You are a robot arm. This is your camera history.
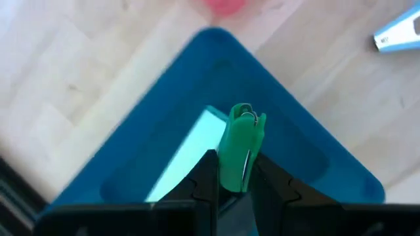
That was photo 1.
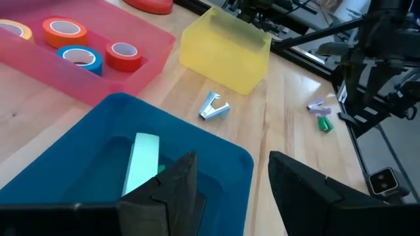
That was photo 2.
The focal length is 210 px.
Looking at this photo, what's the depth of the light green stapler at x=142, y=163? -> 22.2 cm
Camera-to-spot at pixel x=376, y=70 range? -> 38.6 cm
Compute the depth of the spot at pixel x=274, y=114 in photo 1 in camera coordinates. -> 22.3 cm
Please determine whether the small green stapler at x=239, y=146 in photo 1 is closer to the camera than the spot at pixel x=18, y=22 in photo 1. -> Yes
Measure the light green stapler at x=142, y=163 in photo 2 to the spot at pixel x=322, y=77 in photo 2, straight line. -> 69.8 cm
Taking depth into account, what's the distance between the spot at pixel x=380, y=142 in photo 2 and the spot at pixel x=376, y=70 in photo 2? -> 287.5 cm
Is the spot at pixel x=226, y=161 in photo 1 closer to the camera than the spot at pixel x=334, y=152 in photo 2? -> Yes
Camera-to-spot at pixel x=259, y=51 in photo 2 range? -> 61.1 cm
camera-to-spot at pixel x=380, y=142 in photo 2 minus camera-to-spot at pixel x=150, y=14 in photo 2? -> 203.5 cm
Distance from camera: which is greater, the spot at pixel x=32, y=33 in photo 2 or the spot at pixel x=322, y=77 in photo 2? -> The spot at pixel x=322, y=77 in photo 2
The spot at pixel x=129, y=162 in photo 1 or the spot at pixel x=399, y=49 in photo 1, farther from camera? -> The spot at pixel x=129, y=162 in photo 1
